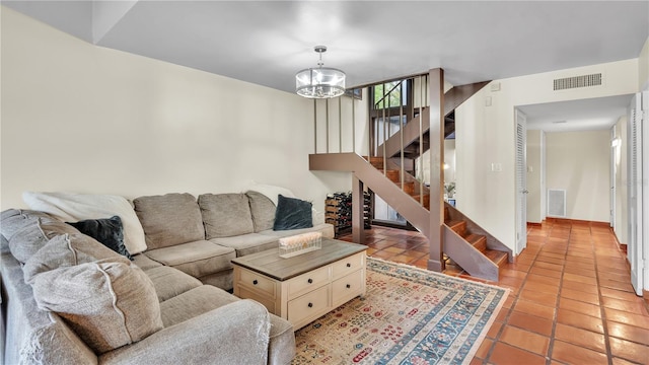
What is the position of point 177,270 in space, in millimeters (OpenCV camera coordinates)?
(-1157, 693, 2404)

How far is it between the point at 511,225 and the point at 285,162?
3298 mm

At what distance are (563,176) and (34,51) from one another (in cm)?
878

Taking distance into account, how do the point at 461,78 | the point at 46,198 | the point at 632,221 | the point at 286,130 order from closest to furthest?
the point at 46,198 → the point at 632,221 → the point at 461,78 → the point at 286,130

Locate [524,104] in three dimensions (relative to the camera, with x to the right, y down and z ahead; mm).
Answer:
(2531, -980, 3848)

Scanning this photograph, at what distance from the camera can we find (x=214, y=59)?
10.9 ft

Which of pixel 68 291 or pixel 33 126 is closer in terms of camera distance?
pixel 68 291

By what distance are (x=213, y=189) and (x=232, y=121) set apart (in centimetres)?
94

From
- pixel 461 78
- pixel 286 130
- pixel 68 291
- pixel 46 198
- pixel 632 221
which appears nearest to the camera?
pixel 68 291

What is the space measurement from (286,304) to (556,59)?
3687 mm

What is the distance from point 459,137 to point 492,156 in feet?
1.70

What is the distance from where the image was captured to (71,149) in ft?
9.18

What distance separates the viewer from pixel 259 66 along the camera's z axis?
356cm

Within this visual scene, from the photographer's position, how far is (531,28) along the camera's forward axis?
2564 mm

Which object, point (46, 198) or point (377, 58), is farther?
point (377, 58)

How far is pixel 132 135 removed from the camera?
10.5 feet

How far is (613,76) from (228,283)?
15.2ft

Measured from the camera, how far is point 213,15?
7.79 feet

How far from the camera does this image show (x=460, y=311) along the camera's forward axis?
2.54 metres

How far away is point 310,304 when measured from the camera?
2.30m

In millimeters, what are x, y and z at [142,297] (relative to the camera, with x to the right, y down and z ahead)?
(-661, 418, 1106)

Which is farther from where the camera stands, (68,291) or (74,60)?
(74,60)

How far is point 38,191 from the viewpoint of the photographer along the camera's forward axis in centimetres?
261
